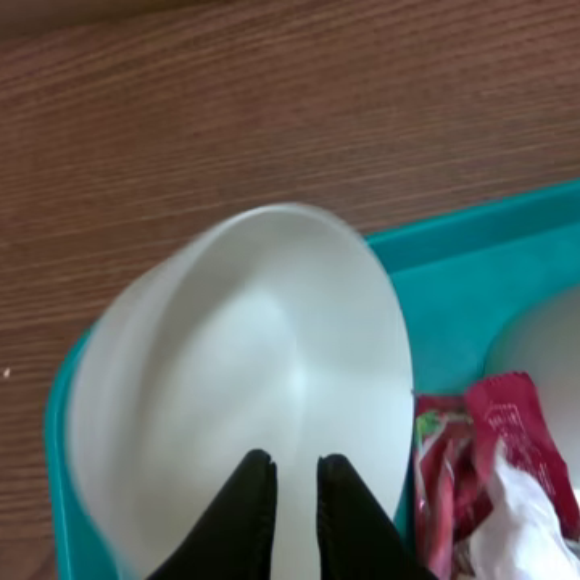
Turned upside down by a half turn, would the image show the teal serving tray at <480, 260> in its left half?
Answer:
yes
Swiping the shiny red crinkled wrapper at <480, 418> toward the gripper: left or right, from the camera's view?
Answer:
left
